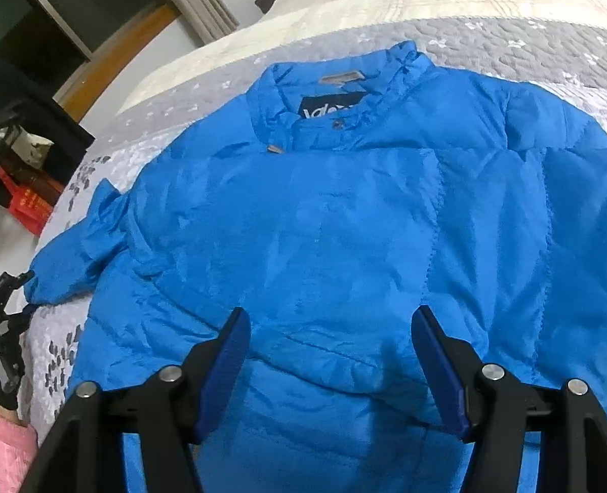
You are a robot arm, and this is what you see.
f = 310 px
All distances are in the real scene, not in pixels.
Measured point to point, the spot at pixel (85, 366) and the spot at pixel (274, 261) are 26 centimetres apart.
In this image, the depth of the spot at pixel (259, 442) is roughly 15 centimetres.
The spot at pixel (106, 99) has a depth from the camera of 138 centimetres.
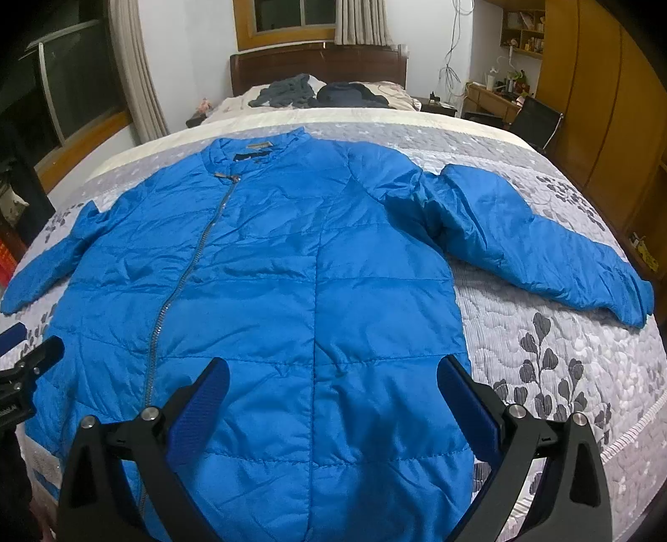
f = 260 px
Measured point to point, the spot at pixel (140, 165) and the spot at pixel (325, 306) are 66 centimetres apart.
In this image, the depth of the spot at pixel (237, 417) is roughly 12 centimetres.
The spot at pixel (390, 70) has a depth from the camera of 208 centimetres.
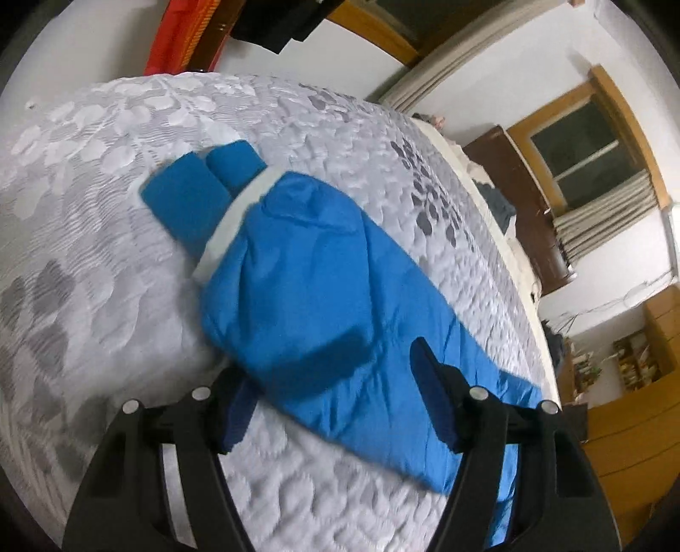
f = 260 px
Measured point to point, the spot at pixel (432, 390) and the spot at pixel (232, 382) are 7 centimetres apart.
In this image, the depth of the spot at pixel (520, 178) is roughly 215 centimetres.
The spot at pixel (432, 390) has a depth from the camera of 9 centimetres.
